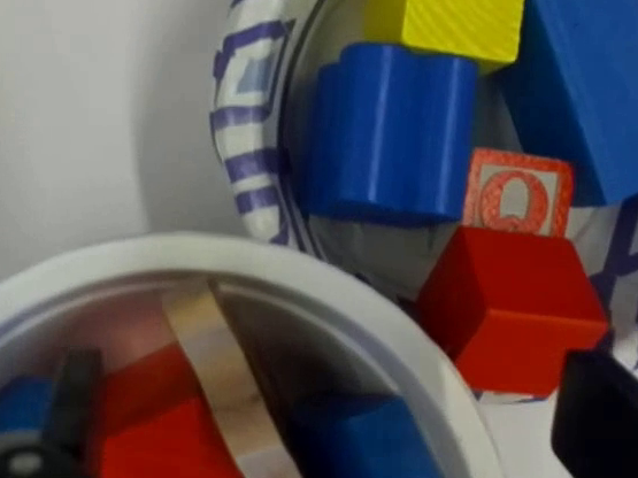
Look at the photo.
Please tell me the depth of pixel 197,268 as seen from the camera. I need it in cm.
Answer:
17.6 centimetres
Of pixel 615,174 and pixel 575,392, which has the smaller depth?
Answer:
pixel 575,392
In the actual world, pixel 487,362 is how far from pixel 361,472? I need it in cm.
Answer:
4.1 centimetres
